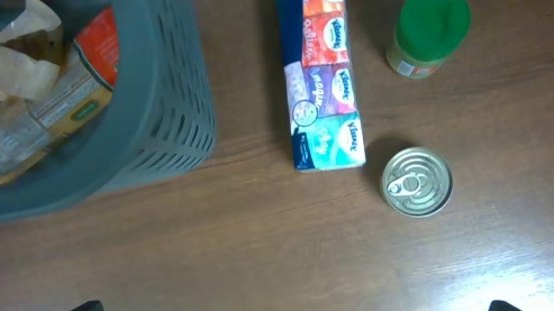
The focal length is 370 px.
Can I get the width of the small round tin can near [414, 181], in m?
0.075 metres wide.
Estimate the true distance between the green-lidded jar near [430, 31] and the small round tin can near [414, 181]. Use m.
approx 0.150 metres
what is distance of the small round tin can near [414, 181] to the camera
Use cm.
It's about 39.5 centimetres away.
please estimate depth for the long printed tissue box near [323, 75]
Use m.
Depth: 0.378 metres.
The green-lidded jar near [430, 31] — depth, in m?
The green-lidded jar near [430, 31] sits about 0.347 metres away.
